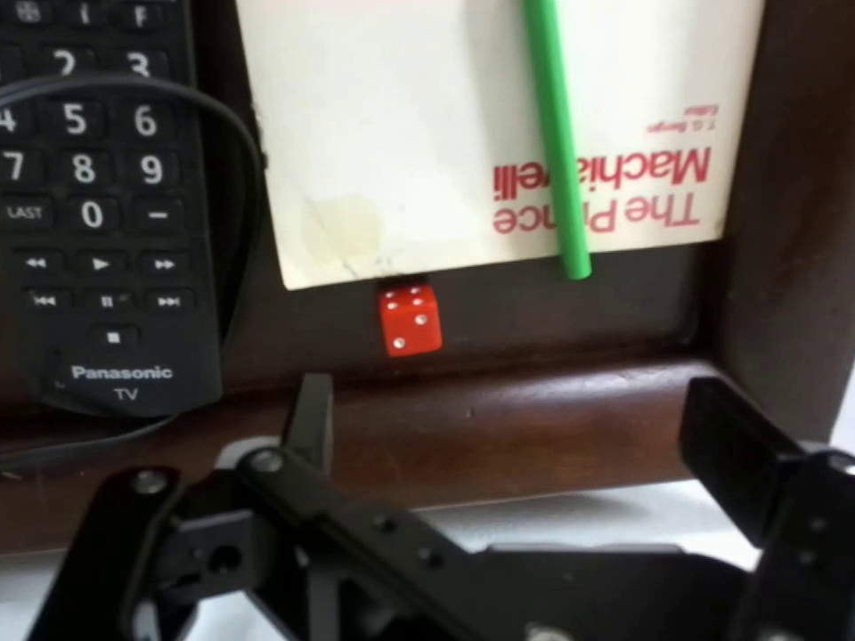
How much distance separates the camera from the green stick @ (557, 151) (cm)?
Around 17 centimetres.
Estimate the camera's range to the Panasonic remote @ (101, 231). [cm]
Somewhere near 15 centimetres.
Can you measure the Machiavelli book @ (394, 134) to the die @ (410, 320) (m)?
roughly 0.05 metres
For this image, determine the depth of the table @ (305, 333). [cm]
Roughly 20 centimetres from the viewpoint.
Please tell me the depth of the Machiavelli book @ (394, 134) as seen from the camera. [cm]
17 centimetres from the camera.
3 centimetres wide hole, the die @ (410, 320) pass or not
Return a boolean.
true
